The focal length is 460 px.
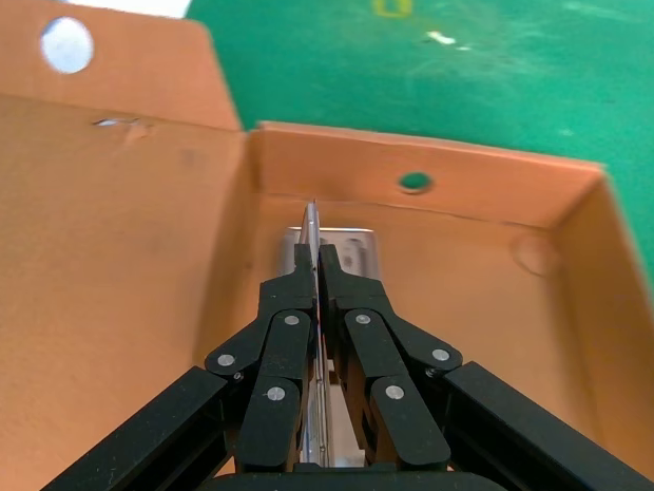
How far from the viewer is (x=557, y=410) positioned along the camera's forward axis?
0.228m

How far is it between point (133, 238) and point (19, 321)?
51mm

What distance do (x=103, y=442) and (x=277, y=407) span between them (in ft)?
0.103

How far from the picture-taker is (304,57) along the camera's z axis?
1.113 ft

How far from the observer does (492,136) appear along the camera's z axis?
0.318 metres

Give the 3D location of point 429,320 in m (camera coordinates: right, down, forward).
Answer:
(0.052, 0.039, 0.241)

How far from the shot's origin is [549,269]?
10.45 inches

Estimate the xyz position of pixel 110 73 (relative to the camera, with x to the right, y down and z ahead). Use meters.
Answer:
(-0.101, -0.080, 0.204)

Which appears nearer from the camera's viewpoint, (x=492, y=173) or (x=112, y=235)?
(x=112, y=235)

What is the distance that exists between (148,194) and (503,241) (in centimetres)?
19.5

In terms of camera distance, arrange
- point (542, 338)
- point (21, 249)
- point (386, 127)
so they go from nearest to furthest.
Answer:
point (21, 249) < point (542, 338) < point (386, 127)

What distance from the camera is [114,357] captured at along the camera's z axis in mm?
156

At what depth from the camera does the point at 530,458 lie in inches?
3.28

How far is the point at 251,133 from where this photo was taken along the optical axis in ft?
0.754

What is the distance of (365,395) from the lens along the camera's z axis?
0.315 feet

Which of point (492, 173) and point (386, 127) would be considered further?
point (386, 127)

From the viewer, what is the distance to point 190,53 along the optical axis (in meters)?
0.206

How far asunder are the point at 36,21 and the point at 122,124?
57 millimetres

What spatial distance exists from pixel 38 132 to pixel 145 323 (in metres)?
0.107

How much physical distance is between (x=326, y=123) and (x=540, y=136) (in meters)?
0.145

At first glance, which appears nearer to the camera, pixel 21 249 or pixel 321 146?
pixel 21 249

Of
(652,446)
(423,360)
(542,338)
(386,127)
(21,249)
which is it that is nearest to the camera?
(423,360)

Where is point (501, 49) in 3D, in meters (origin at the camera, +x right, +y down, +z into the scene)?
(0.133, -0.151, 0.367)
